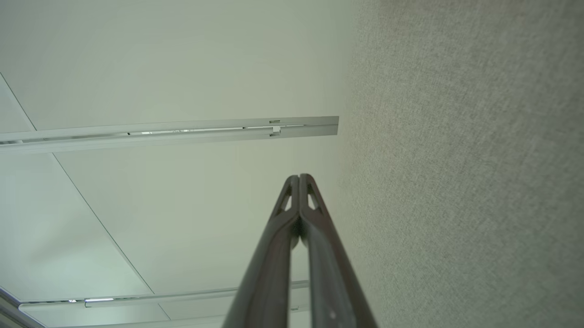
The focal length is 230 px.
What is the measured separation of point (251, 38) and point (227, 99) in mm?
193

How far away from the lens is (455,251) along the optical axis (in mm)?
153

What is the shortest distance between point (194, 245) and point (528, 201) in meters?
1.179

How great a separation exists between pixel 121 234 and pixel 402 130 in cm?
121.5

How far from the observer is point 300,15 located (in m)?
0.588

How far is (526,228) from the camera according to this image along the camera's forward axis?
10.9cm

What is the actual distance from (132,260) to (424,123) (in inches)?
54.12

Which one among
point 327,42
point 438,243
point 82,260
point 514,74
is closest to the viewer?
point 514,74

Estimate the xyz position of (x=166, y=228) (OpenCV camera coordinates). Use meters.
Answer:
(-0.554, 0.292, 0.986)

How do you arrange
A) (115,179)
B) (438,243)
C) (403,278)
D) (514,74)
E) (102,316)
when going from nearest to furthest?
(514,74)
(438,243)
(403,278)
(115,179)
(102,316)

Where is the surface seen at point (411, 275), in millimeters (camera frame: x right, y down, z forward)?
(110, 104, 203)

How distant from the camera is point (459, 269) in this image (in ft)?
0.498

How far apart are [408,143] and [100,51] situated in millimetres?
809

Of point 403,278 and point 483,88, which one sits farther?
point 403,278

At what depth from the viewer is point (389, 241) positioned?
0.237 m

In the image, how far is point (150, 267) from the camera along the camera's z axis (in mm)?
1126

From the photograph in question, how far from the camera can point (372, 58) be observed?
25.7 centimetres

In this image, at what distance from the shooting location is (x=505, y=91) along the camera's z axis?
0.114m

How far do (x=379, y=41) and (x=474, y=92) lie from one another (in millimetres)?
138

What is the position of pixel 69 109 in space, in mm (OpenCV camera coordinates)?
(-700, -170, 680)

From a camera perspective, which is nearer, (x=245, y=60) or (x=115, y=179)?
(x=245, y=60)

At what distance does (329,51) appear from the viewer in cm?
64.3

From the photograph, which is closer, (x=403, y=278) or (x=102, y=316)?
(x=403, y=278)
